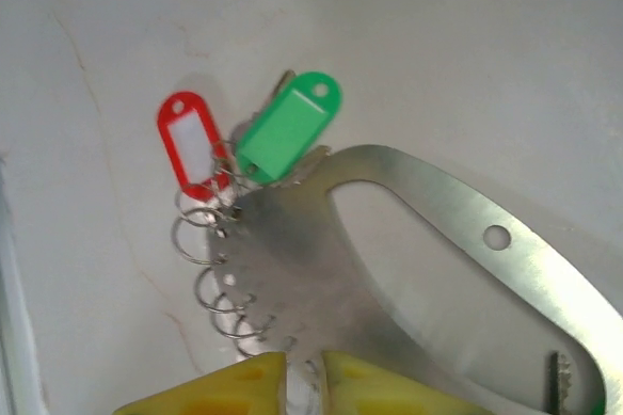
Is the right half of the image free of the red plastic tag located at 187,127?
(A) yes
(B) no
A
If a vertical line swept across the image from left to right, which would it hit last: the red plastic tag located at 187,127 or the green key tag located at 301,111?
(A) the green key tag
(B) the red plastic tag
A
